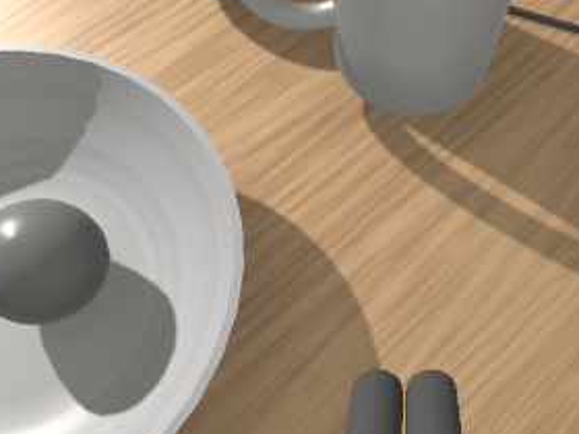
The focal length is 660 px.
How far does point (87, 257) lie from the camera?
217mm

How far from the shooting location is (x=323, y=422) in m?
0.224

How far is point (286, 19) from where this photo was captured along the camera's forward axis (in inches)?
9.67

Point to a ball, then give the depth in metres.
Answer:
(38, 261), 0.208 metres

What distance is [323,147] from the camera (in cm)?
26.1
